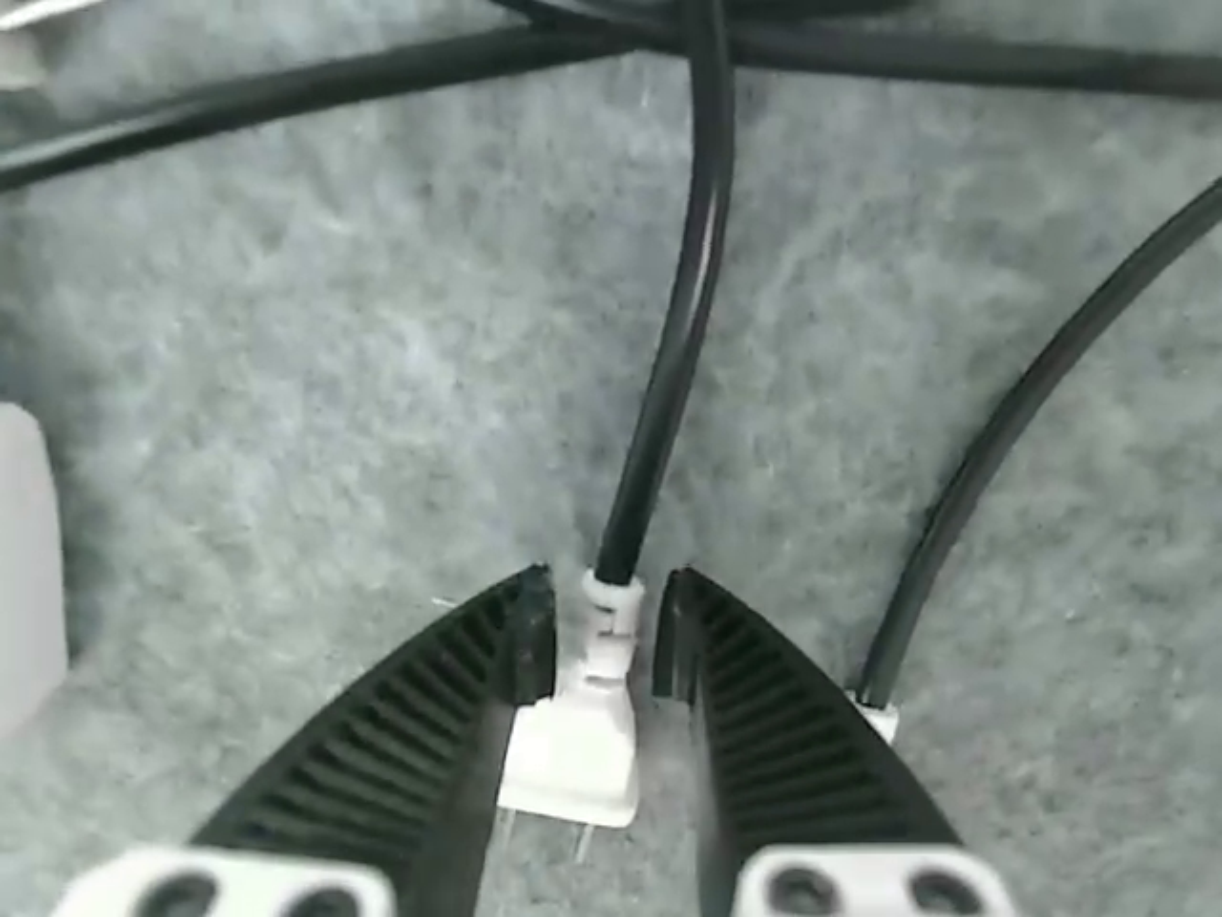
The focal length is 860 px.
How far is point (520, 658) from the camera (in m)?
0.12
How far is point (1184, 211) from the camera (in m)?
0.11
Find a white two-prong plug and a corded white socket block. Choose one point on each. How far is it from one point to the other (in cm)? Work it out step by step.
White two-prong plug: at (569, 763), depth ≈ 13.7 cm
Corded white socket block: at (31, 568), depth ≈ 12.7 cm
Difference in the image plane ≈ 8.5 cm
Depth difference = 13.7 - 12.7 = 1.0 cm
Total distance = √(difference in the image plane² + depth difference²) = √(8.5² + 1.0²) = 8.6 cm
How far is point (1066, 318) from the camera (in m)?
0.12
